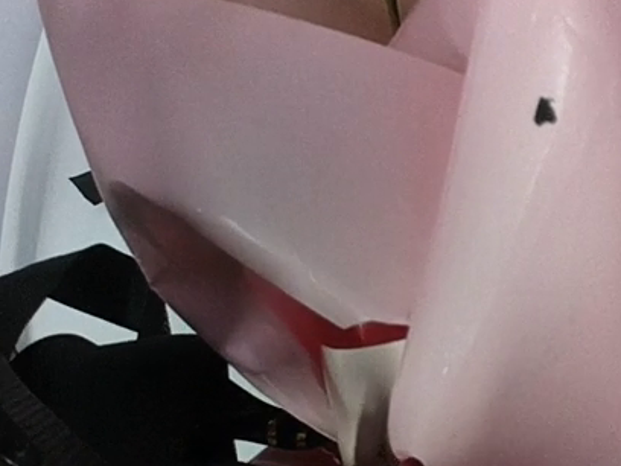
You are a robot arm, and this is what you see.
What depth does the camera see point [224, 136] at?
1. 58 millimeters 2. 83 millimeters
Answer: 2
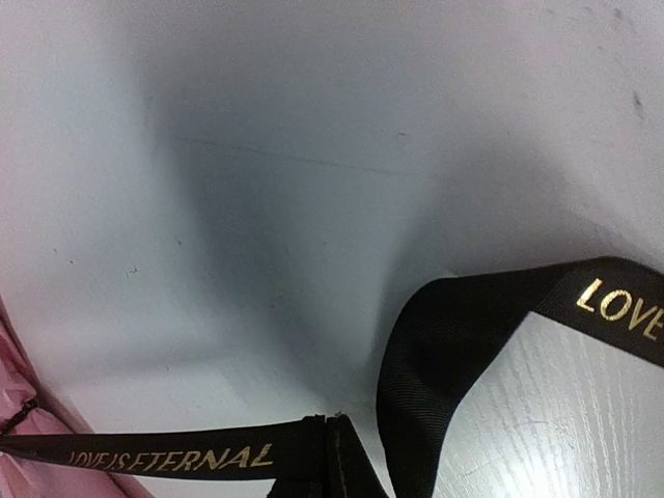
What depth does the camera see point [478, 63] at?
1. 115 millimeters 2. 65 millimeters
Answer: 2
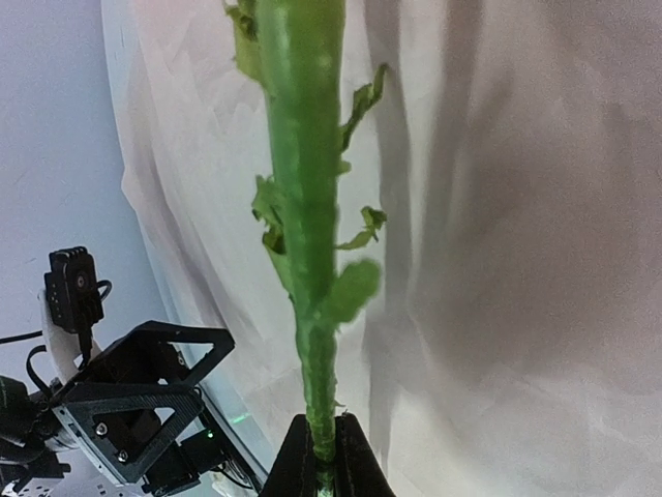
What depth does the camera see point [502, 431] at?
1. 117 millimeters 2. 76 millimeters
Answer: 2
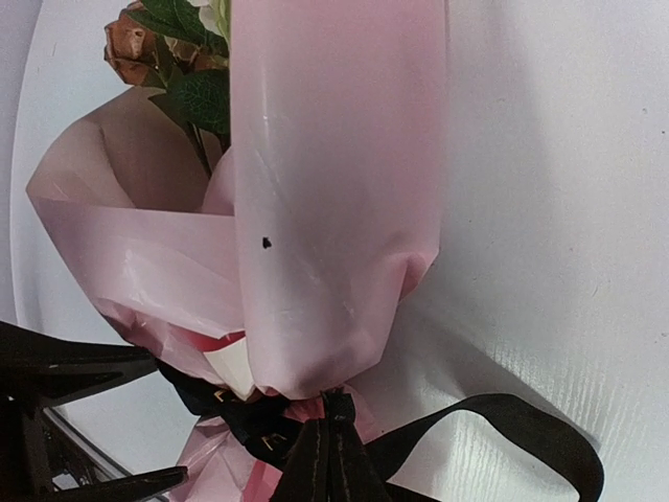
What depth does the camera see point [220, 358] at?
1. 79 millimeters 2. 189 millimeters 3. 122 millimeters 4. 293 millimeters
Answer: 3
